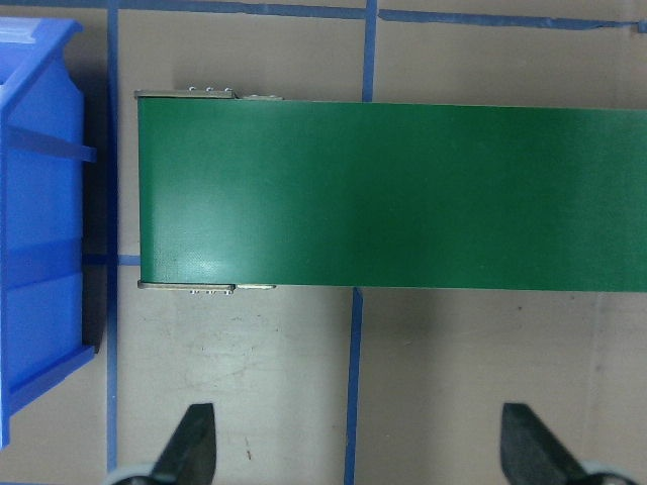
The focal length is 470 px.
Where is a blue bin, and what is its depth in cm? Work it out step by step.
Position in the image: (43, 154)
Edge pixels: (47, 19), (47, 390)
Apparent size = 390 − 19 = 371 px
Physical size ≈ 30.4 cm
Depth = focal length × physical size / apparent size = 470 × 30.4 / 371 = 38.5 cm
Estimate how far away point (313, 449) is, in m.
0.475
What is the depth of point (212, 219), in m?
0.385
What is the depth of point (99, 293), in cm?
45.9
